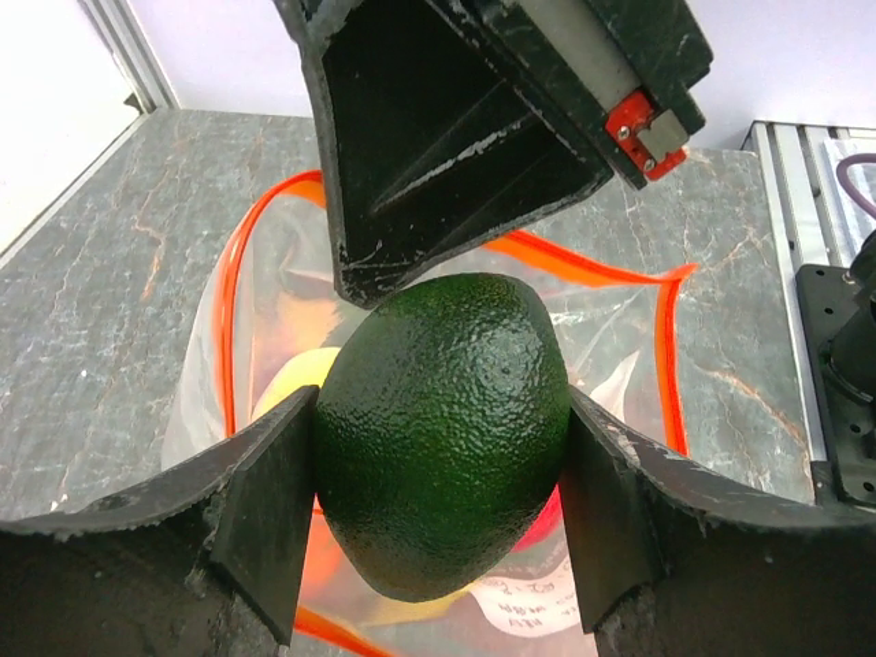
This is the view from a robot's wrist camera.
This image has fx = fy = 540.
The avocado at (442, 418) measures 6.0 centimetres across.
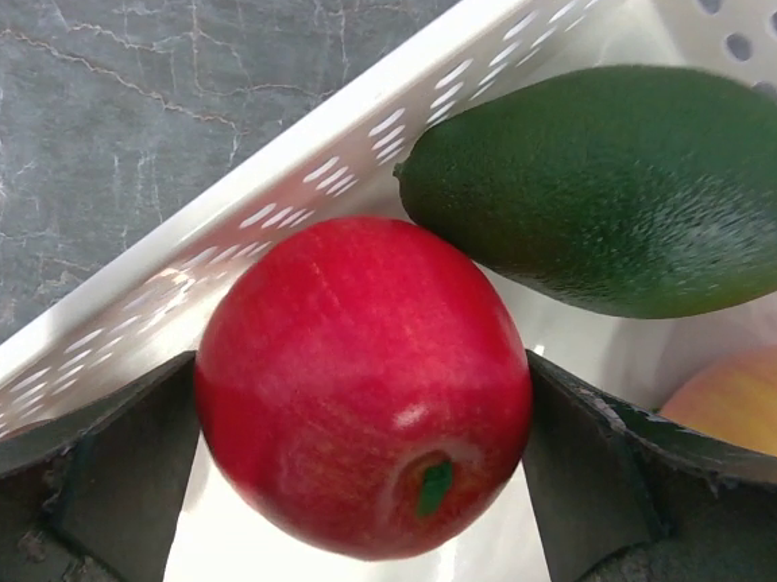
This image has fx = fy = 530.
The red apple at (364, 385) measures 7.0 centimetres across.
